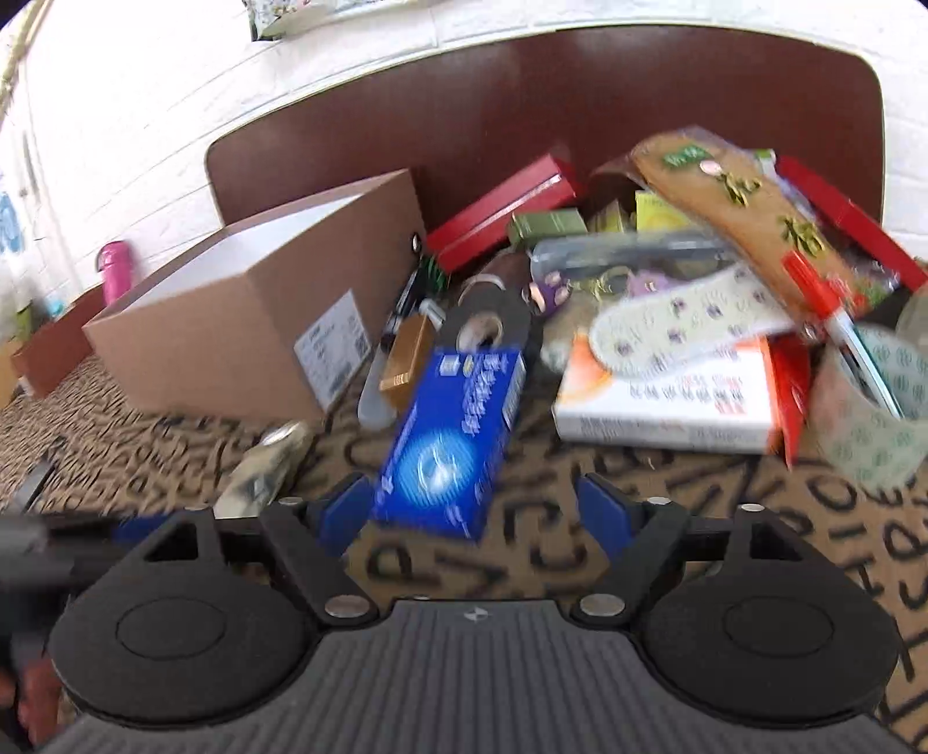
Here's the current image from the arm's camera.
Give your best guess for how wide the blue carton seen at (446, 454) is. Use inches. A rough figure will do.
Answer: 2 in.
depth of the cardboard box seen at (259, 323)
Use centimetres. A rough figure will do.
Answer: 24 cm.
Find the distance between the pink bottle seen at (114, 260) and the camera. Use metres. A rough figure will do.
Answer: 0.59 m.
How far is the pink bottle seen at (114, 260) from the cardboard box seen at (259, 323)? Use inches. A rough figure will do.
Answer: 27 in.
